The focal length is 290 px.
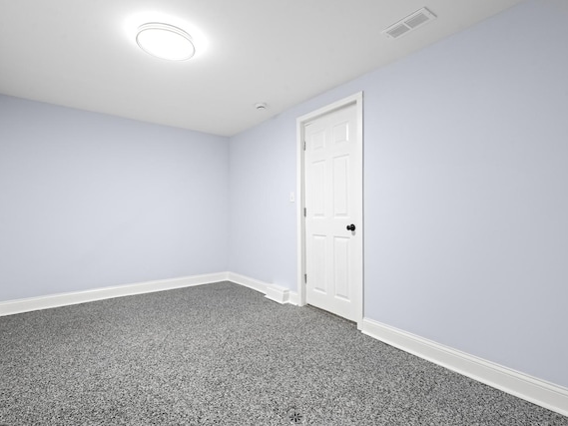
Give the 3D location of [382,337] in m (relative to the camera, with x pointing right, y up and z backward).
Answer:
(0.87, -1.10, -2.60)

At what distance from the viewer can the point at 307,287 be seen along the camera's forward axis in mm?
3556

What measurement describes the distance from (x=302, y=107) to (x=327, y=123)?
18.3 inches

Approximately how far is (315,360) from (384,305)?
2.75 feet

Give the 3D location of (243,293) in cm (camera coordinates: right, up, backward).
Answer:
(-58, -113, -409)

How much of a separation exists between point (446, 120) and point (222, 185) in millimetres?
3577

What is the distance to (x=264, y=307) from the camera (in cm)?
348

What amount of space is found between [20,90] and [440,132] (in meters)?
4.22

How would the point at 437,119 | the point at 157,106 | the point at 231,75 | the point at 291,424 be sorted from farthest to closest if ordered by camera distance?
the point at 157,106
the point at 231,75
the point at 437,119
the point at 291,424

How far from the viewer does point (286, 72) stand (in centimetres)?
279

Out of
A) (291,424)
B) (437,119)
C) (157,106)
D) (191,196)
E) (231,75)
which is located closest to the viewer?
(291,424)

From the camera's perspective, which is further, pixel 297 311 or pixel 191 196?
pixel 191 196

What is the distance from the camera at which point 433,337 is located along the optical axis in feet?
7.44

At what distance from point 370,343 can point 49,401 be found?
2.27 m

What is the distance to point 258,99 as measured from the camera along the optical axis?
11.3 feet

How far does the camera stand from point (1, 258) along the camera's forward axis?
3219 mm

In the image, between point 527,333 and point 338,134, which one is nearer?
point 527,333

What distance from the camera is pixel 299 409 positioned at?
5.37ft

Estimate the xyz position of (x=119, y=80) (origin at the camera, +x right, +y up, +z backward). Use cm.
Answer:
(-166, 134, -291)

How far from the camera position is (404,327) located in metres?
2.47

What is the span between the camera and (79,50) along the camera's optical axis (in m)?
2.37

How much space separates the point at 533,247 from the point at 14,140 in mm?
4957
